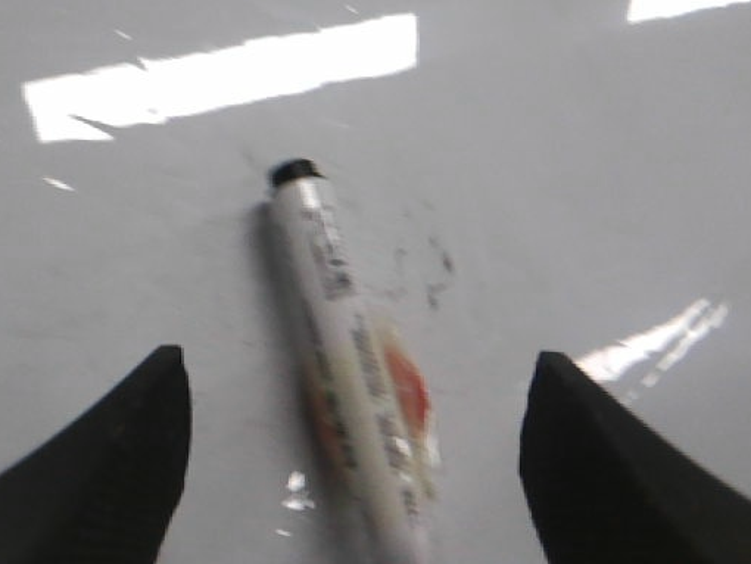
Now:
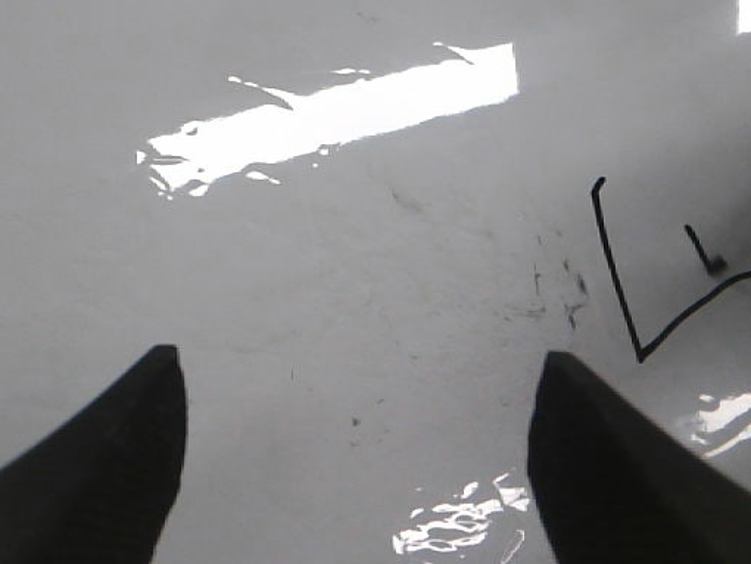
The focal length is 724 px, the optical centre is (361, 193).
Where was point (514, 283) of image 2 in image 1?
[373, 260]
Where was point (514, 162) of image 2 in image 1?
[384, 124]
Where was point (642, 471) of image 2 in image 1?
on the gripper
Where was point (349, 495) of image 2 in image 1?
hidden
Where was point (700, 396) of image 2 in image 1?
hidden
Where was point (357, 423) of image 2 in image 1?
hidden
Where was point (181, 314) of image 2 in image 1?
out of view
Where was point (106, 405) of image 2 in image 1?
on the gripper
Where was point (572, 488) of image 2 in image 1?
on the gripper
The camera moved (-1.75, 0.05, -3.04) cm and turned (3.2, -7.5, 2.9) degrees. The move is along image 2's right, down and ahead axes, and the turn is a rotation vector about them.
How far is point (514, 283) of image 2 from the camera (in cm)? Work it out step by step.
In image 1: (373, 260)
Lens distortion: small
Without the rotation = (373, 260) rotated by (-3.2, 7.5, -2.9) degrees = (473, 299)
Shift in x = 473 - 514 = -41 px
Pixels from centre = 473 - 361 = 112 px
Depth = (focal length * move right - pixels from centre * move ahead) / shift = (724 * (-1.75) - 112 * (-3.04)) / (-41) = (-1267 - (-340.48)) / (-41) = -926.52 / (-41) = 22.6 cm
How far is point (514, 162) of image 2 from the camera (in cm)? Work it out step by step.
In image 1: (384, 124)
Lens distortion: small
Without the rotation = (384, 124) rotated by (-3.2, 7.5, -2.9) degrees = (477, 161)
Shift in x = 477 - 514 = -37 px
Pixels from centre = 477 - 361 = 116 px
Depth = (focal length * move right - pixels from centre * move ahead) / shift = (724 * (-1.75) - 116 * (-3.04)) / (-37) = (-1267 - (-352.64)) / (-37) = -914.36 / (-37) = 24.7 cm
